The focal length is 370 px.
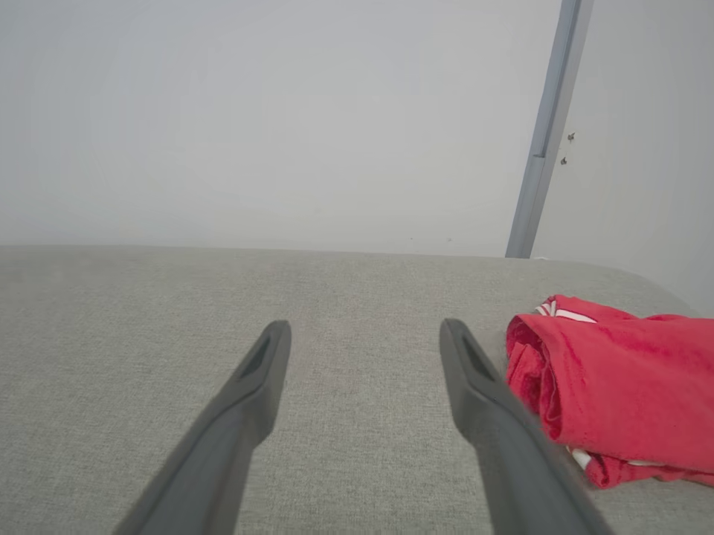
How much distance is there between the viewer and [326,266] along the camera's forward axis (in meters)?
0.412

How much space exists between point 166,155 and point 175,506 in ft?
2.054

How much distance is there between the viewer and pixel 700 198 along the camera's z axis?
0.648m

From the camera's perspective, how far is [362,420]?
23.2cm

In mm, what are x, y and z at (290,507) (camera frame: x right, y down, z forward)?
(-35, 126, 190)

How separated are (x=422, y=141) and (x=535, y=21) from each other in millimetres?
221

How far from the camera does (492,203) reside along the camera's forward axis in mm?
622

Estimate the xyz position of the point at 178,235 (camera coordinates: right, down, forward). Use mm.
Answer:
(-309, -54, 638)

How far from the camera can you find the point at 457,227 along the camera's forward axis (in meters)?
0.638

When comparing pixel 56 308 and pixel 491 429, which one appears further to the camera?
pixel 56 308

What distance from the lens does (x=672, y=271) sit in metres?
0.713

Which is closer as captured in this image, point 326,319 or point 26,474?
point 26,474

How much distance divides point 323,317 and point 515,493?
0.874ft

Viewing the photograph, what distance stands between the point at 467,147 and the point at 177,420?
0.538m

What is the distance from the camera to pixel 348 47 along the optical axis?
1.692 ft

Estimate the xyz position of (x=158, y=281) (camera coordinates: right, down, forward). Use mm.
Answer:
(-203, 15, 375)

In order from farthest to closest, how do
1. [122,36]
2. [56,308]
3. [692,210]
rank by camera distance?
[692,210], [122,36], [56,308]

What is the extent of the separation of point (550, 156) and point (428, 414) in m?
0.548

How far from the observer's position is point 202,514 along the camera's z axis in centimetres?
5.8

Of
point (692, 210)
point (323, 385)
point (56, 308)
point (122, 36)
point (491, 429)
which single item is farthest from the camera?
point (692, 210)

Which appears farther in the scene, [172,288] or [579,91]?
[579,91]

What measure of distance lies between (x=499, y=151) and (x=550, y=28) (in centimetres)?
17.9

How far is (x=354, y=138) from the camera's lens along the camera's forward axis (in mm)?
574
